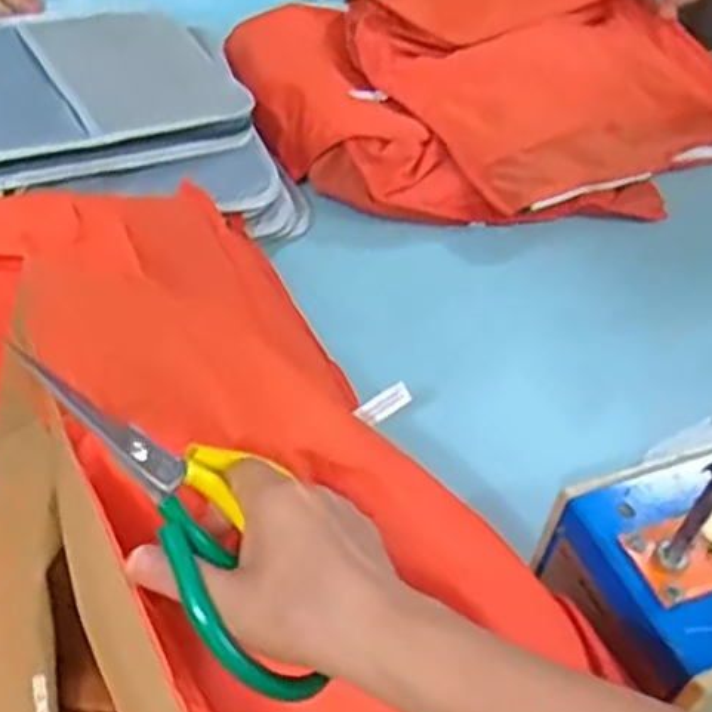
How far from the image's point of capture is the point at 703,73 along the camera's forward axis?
41.57 inches

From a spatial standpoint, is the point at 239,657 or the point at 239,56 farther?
the point at 239,56

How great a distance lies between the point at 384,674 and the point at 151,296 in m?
0.240

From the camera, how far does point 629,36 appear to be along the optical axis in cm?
100.9

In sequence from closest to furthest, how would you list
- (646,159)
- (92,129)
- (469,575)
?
(469,575), (92,129), (646,159)

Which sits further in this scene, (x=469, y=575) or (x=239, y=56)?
(x=239, y=56)

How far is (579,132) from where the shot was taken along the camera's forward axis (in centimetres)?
90.8

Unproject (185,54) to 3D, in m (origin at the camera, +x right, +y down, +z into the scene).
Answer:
(-0.154, -0.273, 0.833)

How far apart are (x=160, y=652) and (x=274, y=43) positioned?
705 millimetres

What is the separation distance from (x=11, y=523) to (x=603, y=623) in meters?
0.320

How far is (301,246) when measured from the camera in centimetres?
84.6

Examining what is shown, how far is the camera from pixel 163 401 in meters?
0.480

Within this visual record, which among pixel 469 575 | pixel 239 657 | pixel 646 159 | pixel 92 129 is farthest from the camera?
pixel 646 159

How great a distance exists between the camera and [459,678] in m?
0.359

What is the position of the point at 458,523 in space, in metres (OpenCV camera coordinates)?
(0.054, 0.089, 0.518)

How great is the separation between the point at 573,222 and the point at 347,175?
0.747 ft

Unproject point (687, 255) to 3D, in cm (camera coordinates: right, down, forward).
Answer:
(32.3, -9.9, 93.9)

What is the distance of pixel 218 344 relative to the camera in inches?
20.19

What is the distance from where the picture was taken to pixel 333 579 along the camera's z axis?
1.223ft

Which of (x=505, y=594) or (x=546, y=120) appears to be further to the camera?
(x=546, y=120)

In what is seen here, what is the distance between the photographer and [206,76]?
2.626ft

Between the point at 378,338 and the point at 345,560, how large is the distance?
0.480 meters

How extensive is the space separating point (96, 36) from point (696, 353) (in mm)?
645
